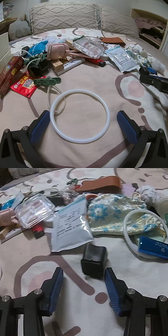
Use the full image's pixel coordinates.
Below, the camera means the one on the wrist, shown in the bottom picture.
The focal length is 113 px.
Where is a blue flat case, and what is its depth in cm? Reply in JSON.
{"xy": [161, 250], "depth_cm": 11.7}
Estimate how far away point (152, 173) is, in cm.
32.6
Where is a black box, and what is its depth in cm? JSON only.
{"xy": [94, 261], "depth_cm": 11.0}
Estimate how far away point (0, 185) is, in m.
0.655
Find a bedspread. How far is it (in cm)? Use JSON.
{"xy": [150, 282], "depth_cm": 10.8}
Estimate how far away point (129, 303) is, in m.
0.067
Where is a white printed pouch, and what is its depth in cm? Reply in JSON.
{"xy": [70, 227], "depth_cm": 15.7}
